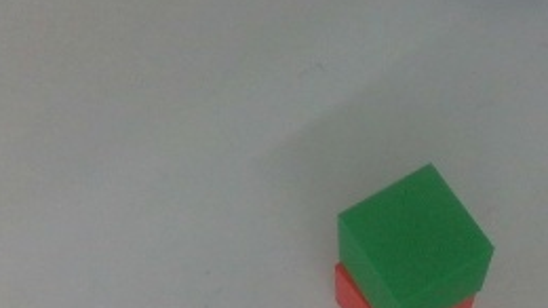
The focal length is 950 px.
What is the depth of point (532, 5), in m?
0.602
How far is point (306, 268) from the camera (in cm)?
52.0
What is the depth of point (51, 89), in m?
0.590
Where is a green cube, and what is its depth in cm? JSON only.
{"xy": [416, 249], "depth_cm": 40.0}
